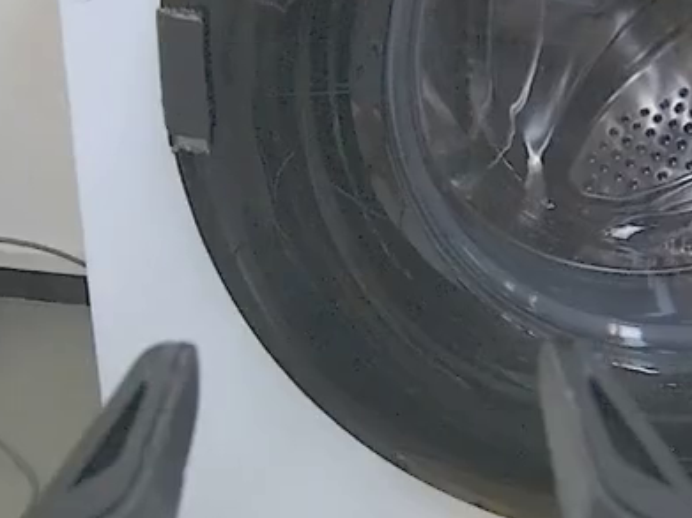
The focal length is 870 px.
For this image, determine the depth of the surface at (485, 297). Roughly is fine. Reply in plain English. Answer: Its depth is about 478 millimetres.
Find the distance between the surface at (418, 2) and the camera. Roughly is fine. Reply in plain English. Answer: Roughly 422 millimetres.
What's the camera's distance to the surface at (312, 103)? Roughly is fine. Reply in plain English. Answer: The surface at (312, 103) sits about 412 millimetres away.
How far is the surface at (200, 227) from where the picture was taken? Roughly is fine. Reply in plain English. Answer: Depth: 427 millimetres.
